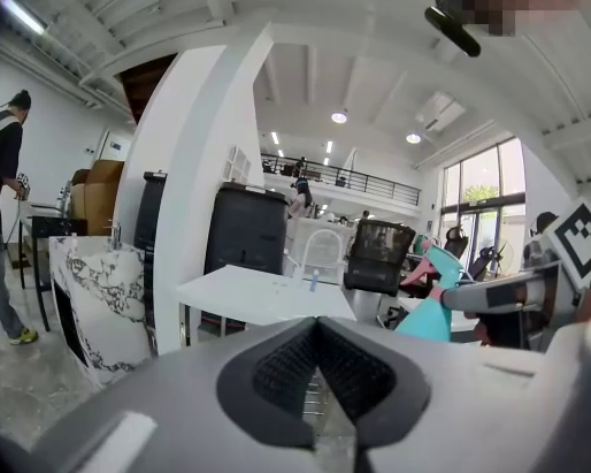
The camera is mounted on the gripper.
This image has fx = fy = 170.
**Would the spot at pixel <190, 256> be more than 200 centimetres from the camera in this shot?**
No.

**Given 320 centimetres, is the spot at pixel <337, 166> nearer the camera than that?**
No.

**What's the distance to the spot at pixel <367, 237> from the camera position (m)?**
1.297

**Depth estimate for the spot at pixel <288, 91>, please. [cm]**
534.3

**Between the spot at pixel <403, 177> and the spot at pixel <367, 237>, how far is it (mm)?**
6577

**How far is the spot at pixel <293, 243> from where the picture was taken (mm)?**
1374

